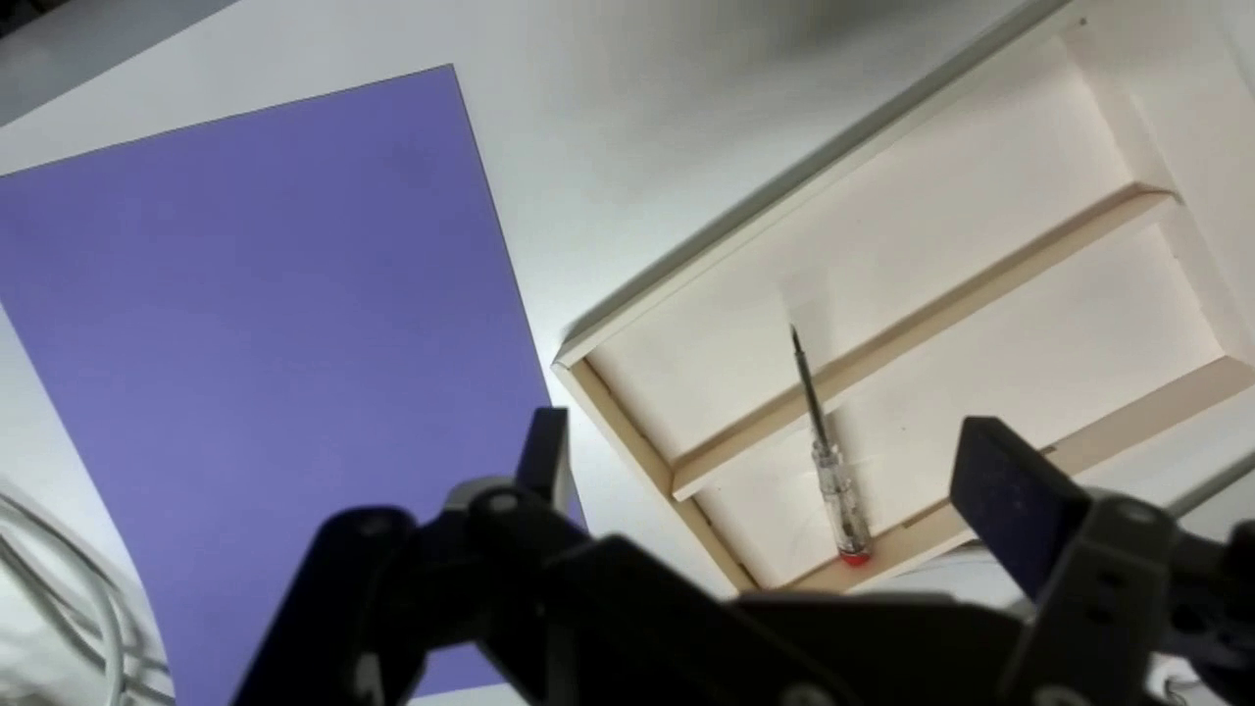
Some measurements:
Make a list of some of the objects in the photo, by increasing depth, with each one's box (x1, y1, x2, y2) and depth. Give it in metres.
white wooden tray: [554, 0, 1255, 590], 0.314 m
clear screwdriver: [791, 328, 871, 567], 0.347 m
purple paper sheet: [0, 67, 547, 706], 0.356 m
white cable: [0, 499, 125, 706], 0.401 m
white cable: [0, 535, 176, 706], 0.406 m

